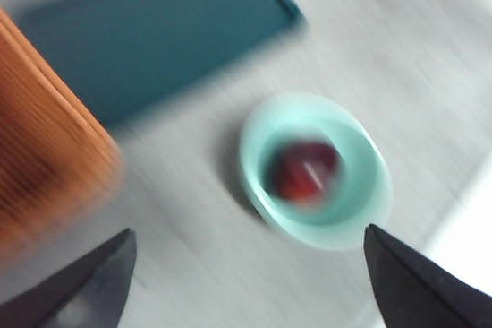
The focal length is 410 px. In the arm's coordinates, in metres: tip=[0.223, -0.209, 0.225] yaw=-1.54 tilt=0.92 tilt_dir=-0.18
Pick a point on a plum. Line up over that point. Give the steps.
Plum: pixel (306, 171)
Where the gripper would land: (181, 324)
Gap right in the picture ≈ 0.083 m
Gap up in the picture ≈ 0.104 m
Picture right, in the arm's axes = (cos(yaw), sin(yaw)) = (cos(-1.54), sin(-1.54)) = (0.031, -1.000)
Picture up, in the arm's axes = (-sin(yaw), cos(yaw)) = (1.000, 0.031)
Move = gap right × picture right + gap up × picture up = 0.083 × (0.031, -1.000) + 0.104 × (1.000, 0.031) = (0.107, -0.080) m
Target = tip + move = (0.223, -0.209) + (0.107, -0.080) = (0.330, -0.289) m
Length of the move = √(0.107² + (-0.080)²) = 0.134 m
Lined up to begin with (within 0.02 m)? 0.134 ≥ 0.02, so no
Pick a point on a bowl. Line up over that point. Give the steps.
Bowl: pixel (358, 211)
Where the gripper would land: (181, 324)
Gap right in the picture ≈ 0.136 m
Gap up in the picture ≈ 0.084 m
Picture right, in the arm's axes = (cos(yaw), sin(yaw)) = (cos(-1.54), sin(-1.54)) = (0.031, -1.000)
Picture up, in the arm's axes = (-sin(yaw), cos(yaw)) = (1.000, 0.031)
Move = gap right × picture right + gap up × picture up = 0.136 × (0.031, -1.000) + 0.084 × (1.000, 0.031) = (0.088, -0.133) m
Target = tip + move = (0.223, -0.209) + (0.088, -0.133) = (0.311, -0.342) m
Length of the move = √(0.088² + (-0.133)²) = 0.159 m
Lined up to begin with (within 0.02 m)? 0.159 ≥ 0.02, so no
